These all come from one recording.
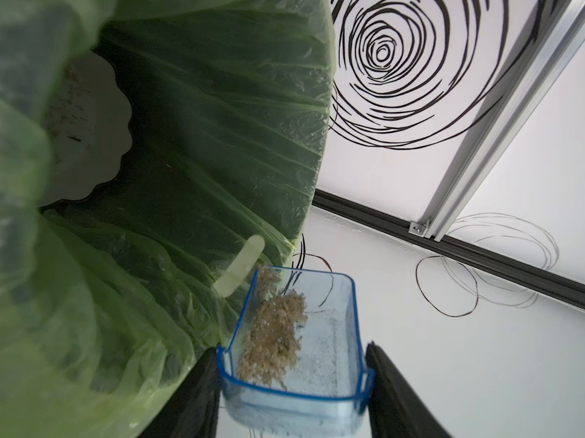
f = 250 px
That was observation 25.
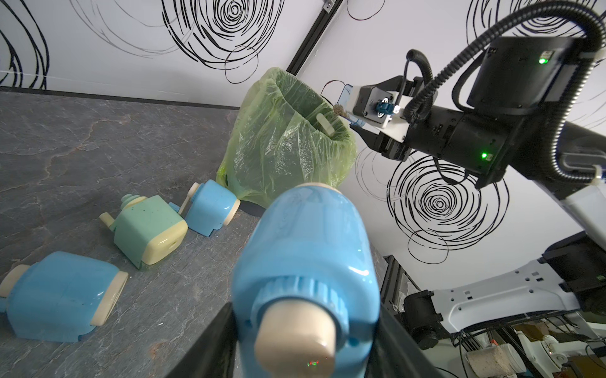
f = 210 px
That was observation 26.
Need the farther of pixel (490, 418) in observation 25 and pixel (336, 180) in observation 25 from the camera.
pixel (336, 180) in observation 25
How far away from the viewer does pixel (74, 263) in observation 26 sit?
0.201 m
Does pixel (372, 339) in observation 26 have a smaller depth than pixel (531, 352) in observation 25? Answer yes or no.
yes
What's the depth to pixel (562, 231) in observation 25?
0.402 m
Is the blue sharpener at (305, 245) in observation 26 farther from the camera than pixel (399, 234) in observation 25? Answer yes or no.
no
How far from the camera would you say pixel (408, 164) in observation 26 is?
0.691 m
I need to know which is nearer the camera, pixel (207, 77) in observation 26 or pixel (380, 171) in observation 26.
pixel (207, 77) in observation 26
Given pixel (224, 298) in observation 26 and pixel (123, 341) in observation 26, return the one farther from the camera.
pixel (224, 298) in observation 26
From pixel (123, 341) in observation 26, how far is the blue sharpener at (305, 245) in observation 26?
0.312 m
